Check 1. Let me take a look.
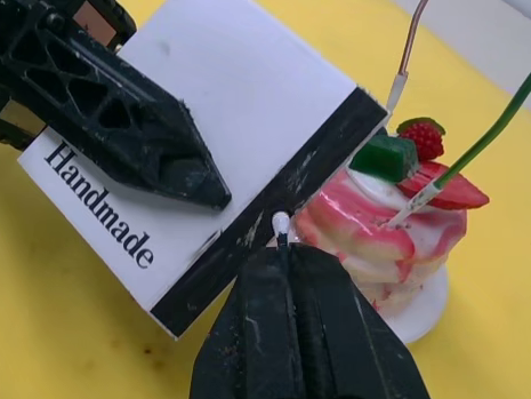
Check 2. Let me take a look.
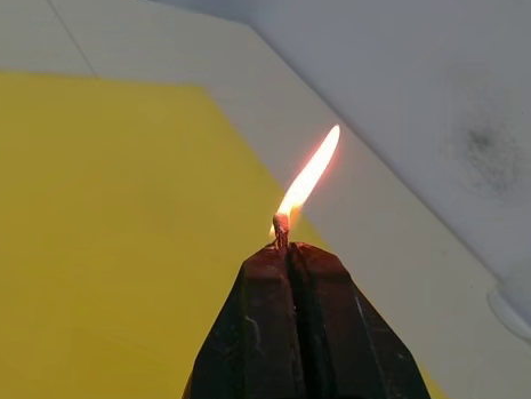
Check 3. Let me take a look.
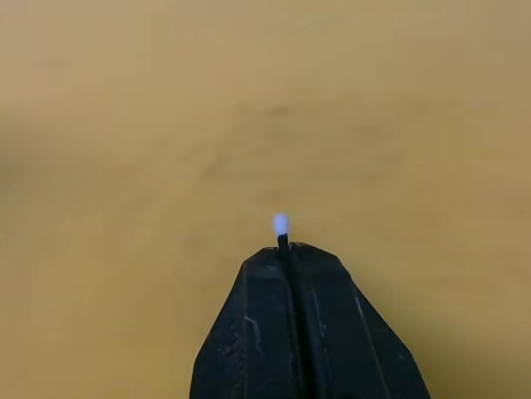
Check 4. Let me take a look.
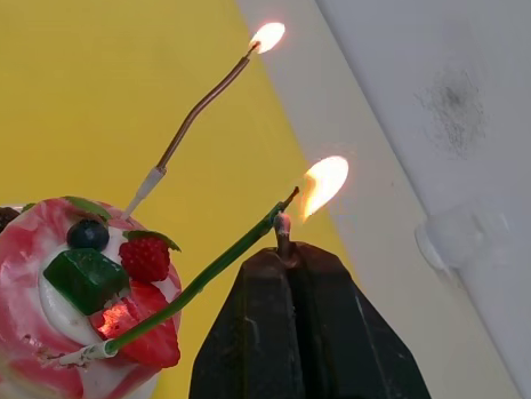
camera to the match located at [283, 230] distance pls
0.103 m
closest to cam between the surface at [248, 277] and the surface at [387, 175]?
the surface at [248, 277]
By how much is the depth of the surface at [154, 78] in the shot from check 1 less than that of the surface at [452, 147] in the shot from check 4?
0.522 m
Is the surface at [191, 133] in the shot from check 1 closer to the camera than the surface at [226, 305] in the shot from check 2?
nope
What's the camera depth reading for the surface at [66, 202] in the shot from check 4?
0.165 m
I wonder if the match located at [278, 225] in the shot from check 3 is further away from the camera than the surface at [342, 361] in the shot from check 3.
yep
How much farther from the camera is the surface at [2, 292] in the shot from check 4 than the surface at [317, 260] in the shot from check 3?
0.055 m
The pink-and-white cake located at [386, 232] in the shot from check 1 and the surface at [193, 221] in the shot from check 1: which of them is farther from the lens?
the pink-and-white cake located at [386, 232] in the shot from check 1
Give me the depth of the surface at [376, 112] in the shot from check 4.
0.737 m
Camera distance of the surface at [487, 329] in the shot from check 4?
0.598 m
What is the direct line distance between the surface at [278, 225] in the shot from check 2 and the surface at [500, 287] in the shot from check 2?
0.489 m
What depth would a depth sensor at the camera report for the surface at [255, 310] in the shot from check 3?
0.070 m
